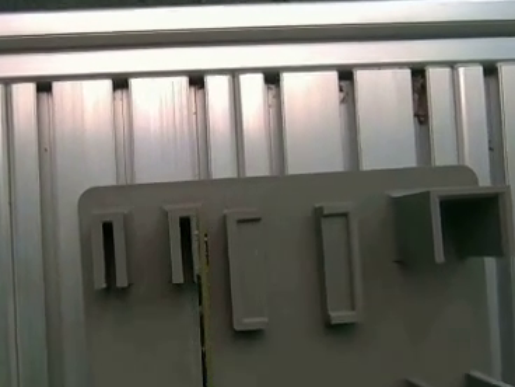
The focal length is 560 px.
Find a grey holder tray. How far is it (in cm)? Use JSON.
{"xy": [349, 342], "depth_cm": 28.1}
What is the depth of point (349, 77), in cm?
29.9
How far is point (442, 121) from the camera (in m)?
0.294
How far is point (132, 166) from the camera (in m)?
0.291
